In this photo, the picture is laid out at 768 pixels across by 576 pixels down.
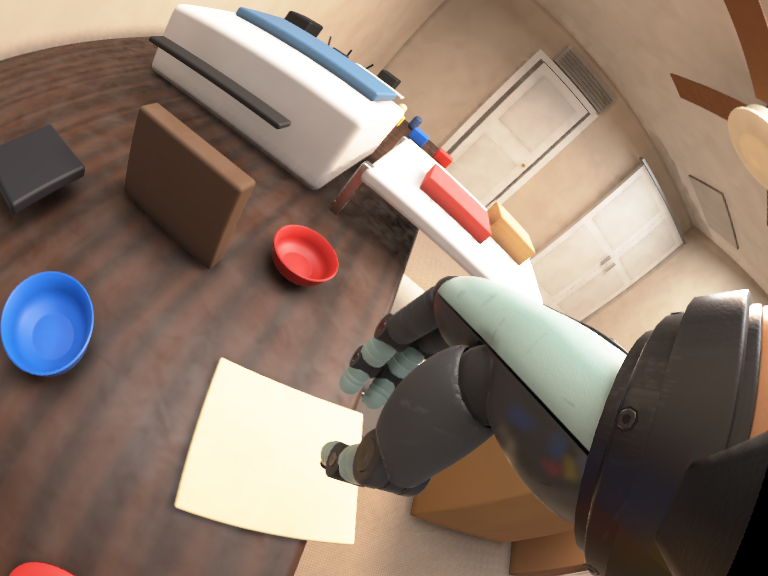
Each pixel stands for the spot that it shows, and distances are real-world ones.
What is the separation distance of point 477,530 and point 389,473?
1514 millimetres

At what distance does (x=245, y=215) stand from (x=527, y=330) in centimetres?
45.4

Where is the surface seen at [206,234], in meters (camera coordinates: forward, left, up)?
(0.306, 0.197, 0.059)

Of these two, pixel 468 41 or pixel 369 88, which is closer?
pixel 369 88

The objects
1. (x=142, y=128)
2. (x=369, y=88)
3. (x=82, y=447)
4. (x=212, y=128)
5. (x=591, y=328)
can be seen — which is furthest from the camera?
(x=369, y=88)

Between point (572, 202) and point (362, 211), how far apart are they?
12.297 feet

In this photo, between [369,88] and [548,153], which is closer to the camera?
[369,88]

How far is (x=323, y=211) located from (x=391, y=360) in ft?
1.47

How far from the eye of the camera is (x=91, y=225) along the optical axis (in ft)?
0.82

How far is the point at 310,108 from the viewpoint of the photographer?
18.78 inches

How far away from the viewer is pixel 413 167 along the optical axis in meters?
0.68

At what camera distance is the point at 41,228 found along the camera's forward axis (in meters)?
0.20

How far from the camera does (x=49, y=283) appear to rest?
170 mm

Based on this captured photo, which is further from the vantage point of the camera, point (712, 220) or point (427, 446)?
point (712, 220)

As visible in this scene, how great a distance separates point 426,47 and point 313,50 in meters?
3.18

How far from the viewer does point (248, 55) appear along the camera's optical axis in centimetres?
43.1

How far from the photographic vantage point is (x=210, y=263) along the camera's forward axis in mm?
331

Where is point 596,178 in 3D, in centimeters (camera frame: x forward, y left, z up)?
(309.3, -264.0, 136.0)

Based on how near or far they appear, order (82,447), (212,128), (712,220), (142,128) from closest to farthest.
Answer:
(82,447) → (142,128) → (212,128) → (712,220)

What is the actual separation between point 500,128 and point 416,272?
2.10m

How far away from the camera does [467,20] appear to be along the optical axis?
247.6 cm

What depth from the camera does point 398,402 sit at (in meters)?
0.08

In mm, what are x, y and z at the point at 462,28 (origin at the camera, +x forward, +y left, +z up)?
(2548, -871, 2878)
